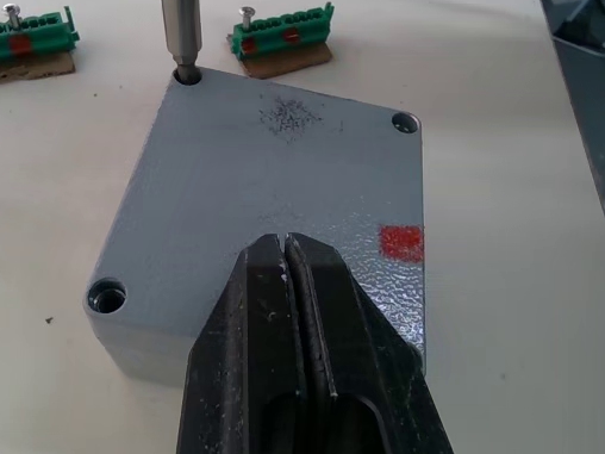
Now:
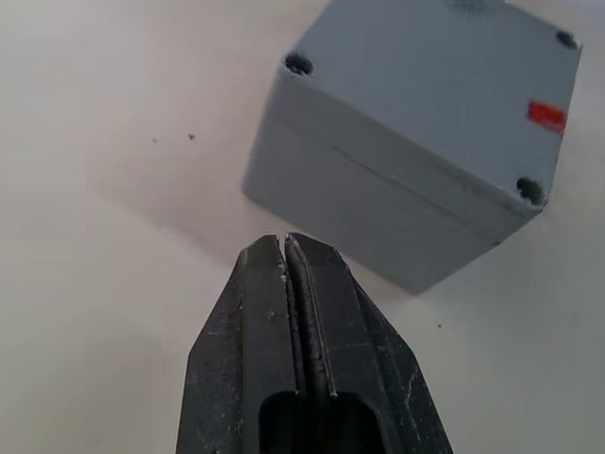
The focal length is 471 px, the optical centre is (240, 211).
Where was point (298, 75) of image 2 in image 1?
[104, 314]
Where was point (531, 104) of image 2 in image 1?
[382, 231]
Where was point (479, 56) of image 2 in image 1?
[314, 189]
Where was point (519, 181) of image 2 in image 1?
hidden
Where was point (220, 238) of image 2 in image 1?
[102, 446]
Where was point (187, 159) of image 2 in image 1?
[44, 356]
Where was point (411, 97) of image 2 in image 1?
hidden
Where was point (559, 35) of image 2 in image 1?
[396, 119]
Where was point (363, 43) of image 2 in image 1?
[177, 229]
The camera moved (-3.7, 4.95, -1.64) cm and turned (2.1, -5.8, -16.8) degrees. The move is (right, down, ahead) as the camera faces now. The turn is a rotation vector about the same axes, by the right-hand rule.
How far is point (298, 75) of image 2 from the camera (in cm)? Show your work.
Same point in image 1: (104, 314)
Lens distortion: small
With the camera's turn undone = (104, 314) rotated by (-2.1, 5.8, 16.8) degrees = (127, 293)
Disparity in y = 293 - 75 = 218 px
Pixels from centre = 293 - 211 = 82 px
Depth = (focal length * move down - pixels from centre * move ahead) / disparity = (471 * 4.95 - 82 * (-1.64)) / 218 = (2331.45 - (-134.48)) / 218 = 2465.93 / 218 = 11.3 cm
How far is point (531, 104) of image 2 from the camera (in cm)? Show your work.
Same point in image 1: (382, 231)
Lens distortion: small
With the camera's turn undone = (382, 231) rotated by (-2.1, 5.8, 16.8) degrees = (421, 298)
Disparity in y = 298 - 104 = 194 px
Pixels from centre = 298 - 211 = 87 px
Depth = (focal length * move down - pixels from centre * move ahead) / disparity = (471 * 4.95 - 87 * (-1.64)) / 194 = (2331.45 - (-142.68)) / 194 = 2474.13 / 194 = 12.8 cm
